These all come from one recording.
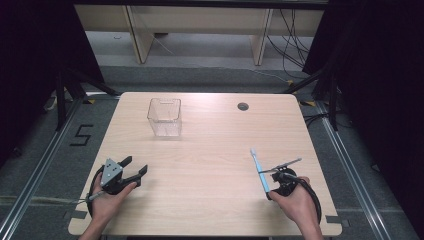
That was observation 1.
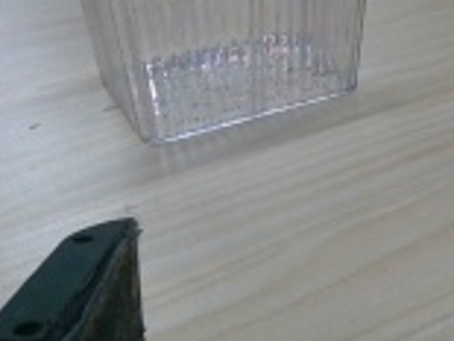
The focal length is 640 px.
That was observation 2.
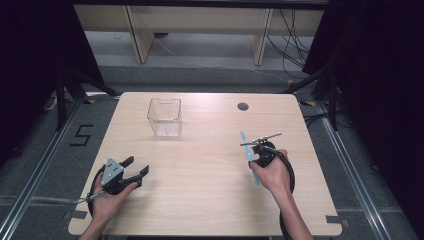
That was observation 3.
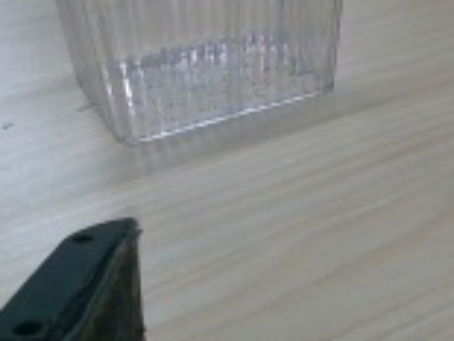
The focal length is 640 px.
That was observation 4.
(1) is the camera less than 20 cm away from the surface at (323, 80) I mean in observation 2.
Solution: no
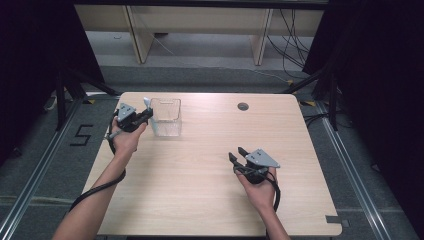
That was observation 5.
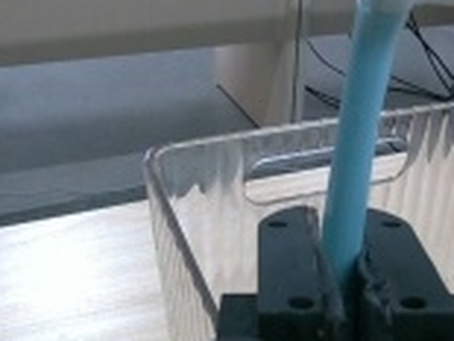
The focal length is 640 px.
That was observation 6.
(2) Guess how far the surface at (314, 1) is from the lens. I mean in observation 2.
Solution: Seen from the camera, the surface at (314, 1) lies at a depth of 24.7 cm.
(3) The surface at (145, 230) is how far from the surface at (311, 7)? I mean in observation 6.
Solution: The estimated distance from the surface at (145, 230) to the surface at (311, 7) is 136.4 cm.
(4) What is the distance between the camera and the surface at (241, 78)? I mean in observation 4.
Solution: From the lens, the surface at (241, 78) is about 25.5 cm away.
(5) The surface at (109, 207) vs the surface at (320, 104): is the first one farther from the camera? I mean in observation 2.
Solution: no
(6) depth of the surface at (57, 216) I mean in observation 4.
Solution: The surface at (57, 216) appears at a camera distance of 21.5 cm.
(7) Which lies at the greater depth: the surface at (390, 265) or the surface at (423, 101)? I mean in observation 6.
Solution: Of the surface at (390, 265) and the surface at (423, 101), the more distant from the viewpoint is the surface at (423, 101).
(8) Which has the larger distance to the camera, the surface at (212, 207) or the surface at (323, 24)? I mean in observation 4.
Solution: Comparing the surface at (212, 207) with the surface at (323, 24), the object at greater depth is the surface at (323, 24).
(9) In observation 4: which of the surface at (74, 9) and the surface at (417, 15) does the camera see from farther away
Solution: In terms of distance to the camera, between the surface at (74, 9) and the surface at (417, 15) the larger belongs to the surface at (417, 15).
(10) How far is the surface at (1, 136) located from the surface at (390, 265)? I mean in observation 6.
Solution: The distance separating the surface at (1, 136) and the surface at (390, 265) is roughly 190.3 cm.
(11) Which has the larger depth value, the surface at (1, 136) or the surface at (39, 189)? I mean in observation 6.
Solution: Between the surface at (1, 136) and the surface at (39, 189), the more distant from the lens is the surface at (1, 136).
